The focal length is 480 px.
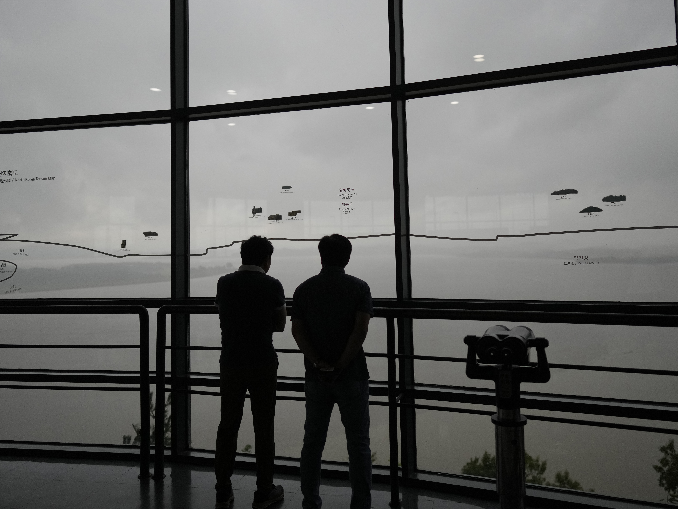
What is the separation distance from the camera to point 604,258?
2750mm

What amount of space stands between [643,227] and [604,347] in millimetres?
707

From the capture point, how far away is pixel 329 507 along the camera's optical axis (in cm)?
256

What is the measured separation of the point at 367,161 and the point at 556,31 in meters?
1.37

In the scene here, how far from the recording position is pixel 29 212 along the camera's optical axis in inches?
150

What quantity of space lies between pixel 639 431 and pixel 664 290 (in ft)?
2.56

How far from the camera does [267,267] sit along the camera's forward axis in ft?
8.36

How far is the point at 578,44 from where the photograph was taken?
111 inches

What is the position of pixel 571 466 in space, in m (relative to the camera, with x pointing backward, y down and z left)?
(-2.69, 1.19, -1.31)

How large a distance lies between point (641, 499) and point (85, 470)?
331 centimetres

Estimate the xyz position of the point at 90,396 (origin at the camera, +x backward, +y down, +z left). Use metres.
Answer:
(-3.63, 1.08, 1.90)

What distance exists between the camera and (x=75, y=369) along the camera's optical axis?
367 centimetres

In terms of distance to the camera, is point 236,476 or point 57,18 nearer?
point 236,476

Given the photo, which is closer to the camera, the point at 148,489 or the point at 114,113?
the point at 148,489

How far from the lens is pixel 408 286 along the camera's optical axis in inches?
122

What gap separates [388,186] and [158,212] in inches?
70.1

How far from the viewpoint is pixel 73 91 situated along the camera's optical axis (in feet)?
12.4

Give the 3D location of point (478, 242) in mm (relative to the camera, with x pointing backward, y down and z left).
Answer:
(-2999, -78, -878)

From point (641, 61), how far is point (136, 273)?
142 inches

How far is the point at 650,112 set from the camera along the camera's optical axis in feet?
8.68
